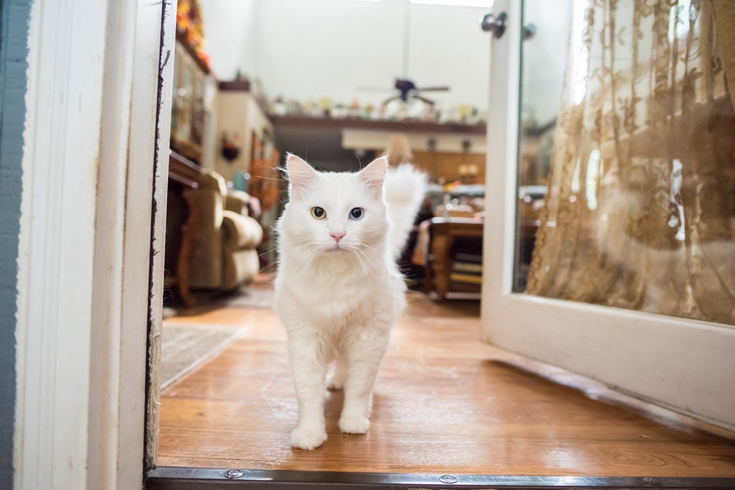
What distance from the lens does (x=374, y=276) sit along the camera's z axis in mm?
942

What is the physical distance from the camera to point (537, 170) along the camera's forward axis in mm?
1907

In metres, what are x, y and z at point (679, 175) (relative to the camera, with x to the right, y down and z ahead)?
(0.92, -0.21, 1.17)

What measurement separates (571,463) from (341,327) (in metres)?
0.57

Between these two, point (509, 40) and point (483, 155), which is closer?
point (509, 40)

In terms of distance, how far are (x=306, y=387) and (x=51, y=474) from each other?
46 centimetres

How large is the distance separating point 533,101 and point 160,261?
1.56 metres

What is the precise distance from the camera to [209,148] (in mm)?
5863

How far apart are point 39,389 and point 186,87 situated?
188 inches

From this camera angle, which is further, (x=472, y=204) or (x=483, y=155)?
(x=483, y=155)

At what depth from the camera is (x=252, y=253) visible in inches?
143

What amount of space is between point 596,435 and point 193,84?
533 cm

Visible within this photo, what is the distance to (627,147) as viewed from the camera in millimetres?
1297

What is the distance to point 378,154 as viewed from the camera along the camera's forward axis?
26.2 ft

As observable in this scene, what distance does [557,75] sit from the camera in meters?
1.57

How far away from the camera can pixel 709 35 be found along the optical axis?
1049mm

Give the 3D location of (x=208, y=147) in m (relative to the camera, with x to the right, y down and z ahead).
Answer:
(-2.35, -1.44, 5.85)

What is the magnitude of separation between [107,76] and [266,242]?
5435 millimetres

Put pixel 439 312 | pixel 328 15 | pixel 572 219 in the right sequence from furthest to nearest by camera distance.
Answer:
pixel 328 15 > pixel 439 312 > pixel 572 219

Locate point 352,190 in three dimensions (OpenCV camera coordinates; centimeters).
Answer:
(-4, -13, 91)

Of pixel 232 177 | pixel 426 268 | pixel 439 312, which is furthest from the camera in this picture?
pixel 232 177

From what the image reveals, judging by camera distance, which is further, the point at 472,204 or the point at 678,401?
the point at 472,204

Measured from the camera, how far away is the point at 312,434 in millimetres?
857
